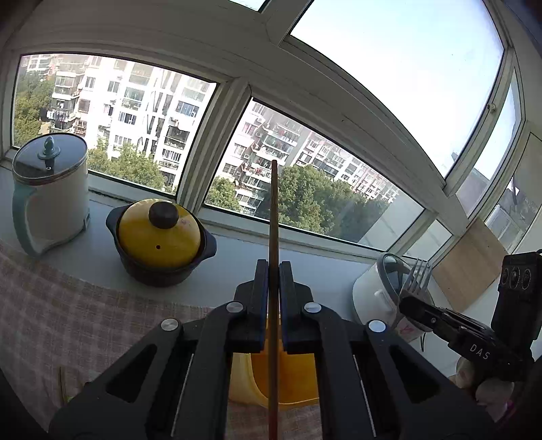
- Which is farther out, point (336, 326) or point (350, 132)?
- From the camera's viewpoint, the farther of point (336, 326) and point (350, 132) is point (350, 132).
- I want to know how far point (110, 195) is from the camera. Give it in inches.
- Measured from the camera, point (110, 195) is 15 inches away.
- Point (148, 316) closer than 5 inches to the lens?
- Nope.
